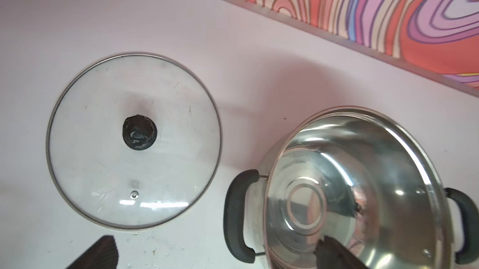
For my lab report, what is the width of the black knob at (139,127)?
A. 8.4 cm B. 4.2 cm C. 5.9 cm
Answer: B
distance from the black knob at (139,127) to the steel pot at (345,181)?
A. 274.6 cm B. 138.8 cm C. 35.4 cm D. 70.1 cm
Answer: C
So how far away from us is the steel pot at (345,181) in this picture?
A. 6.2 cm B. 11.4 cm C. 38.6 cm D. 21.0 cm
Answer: C
